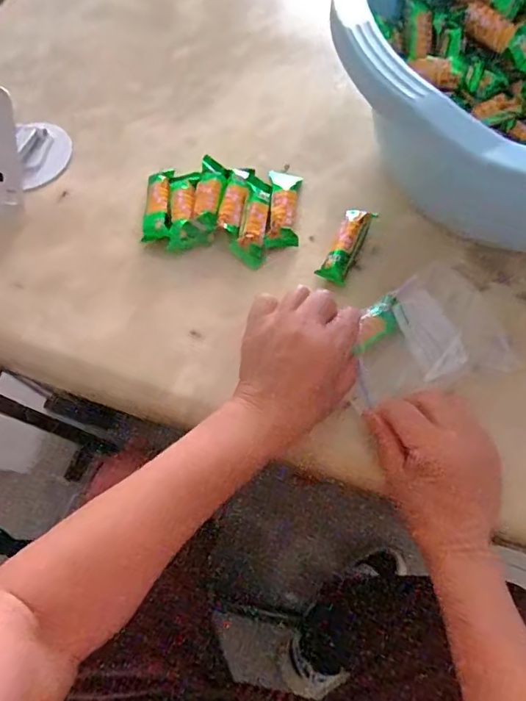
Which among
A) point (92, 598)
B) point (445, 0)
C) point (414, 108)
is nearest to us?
point (92, 598)

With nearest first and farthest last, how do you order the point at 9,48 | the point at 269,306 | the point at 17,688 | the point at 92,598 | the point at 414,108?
the point at 17,688 → the point at 92,598 → the point at 414,108 → the point at 269,306 → the point at 9,48

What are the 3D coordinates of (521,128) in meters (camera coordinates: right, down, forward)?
(0.233, -0.200, 0.446)

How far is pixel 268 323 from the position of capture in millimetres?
363

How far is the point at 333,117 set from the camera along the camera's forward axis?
0.560 meters

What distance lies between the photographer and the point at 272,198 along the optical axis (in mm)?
475

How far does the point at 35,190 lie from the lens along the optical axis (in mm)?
525

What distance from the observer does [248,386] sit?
0.355 metres

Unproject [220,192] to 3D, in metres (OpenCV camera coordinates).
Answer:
(-0.042, -0.155, 0.486)

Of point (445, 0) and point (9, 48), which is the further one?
point (9, 48)

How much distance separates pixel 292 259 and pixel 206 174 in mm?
124

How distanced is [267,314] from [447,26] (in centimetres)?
31.8

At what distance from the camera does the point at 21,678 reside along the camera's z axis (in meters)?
0.248

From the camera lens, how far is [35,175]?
52.4cm

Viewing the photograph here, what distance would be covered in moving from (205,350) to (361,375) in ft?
0.487

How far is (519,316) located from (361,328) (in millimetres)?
152

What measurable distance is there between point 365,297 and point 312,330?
0.110 meters

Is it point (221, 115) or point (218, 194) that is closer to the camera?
point (218, 194)

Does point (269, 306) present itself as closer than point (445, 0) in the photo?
Yes

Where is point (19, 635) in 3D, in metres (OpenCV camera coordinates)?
(-0.128, 0.150, 0.260)

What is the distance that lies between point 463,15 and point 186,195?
0.296 metres

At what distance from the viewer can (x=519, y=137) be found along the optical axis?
1.470ft

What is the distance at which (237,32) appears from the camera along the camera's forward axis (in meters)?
0.630
